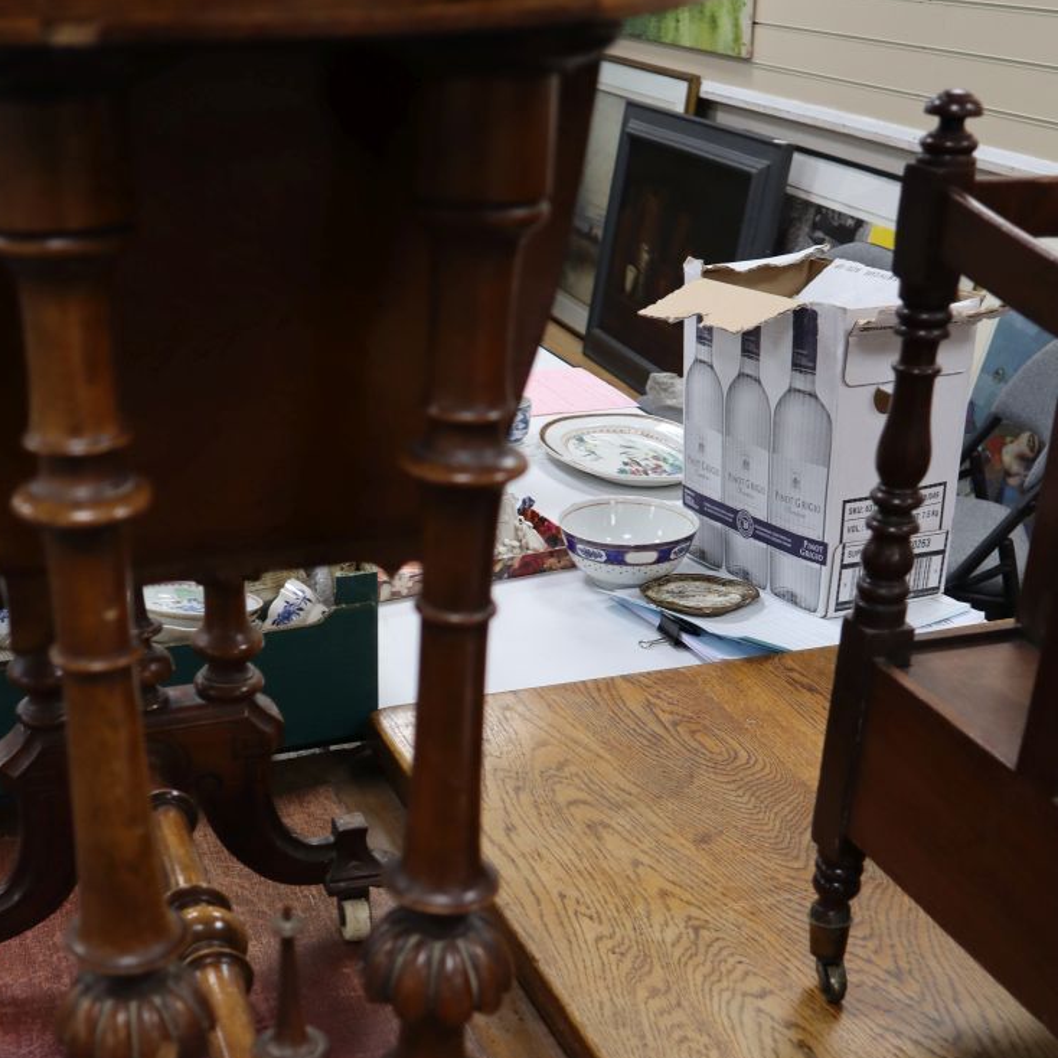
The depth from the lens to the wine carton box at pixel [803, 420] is 6.6 ft.
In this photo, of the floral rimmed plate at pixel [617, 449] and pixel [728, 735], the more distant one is the floral rimmed plate at pixel [617, 449].
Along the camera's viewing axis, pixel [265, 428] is 4.8 ft out.
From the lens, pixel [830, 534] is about 6.8 ft away.
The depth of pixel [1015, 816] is 4.7 ft.
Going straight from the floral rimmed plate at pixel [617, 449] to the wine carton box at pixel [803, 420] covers 1.8 ft.
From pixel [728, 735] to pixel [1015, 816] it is 1.8 ft.
